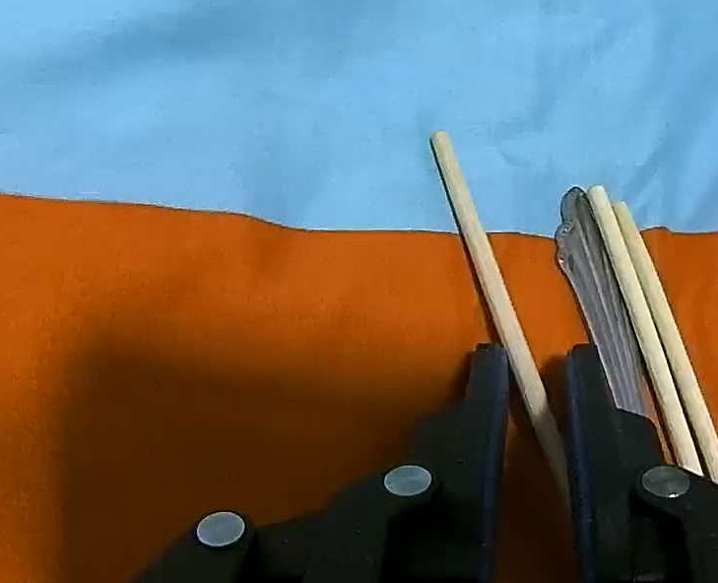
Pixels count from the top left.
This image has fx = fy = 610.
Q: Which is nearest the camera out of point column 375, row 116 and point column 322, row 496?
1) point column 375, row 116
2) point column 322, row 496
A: 2) point column 322, row 496
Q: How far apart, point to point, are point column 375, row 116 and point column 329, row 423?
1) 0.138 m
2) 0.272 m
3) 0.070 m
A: 3) 0.070 m
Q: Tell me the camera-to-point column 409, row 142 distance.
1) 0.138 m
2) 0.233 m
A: 1) 0.138 m
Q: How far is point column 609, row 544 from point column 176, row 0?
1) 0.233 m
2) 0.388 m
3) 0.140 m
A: 3) 0.140 m
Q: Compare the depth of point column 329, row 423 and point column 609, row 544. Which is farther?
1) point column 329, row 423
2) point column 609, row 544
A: 1) point column 329, row 423
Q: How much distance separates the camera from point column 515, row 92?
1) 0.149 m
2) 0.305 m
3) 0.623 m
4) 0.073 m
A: 1) 0.149 m
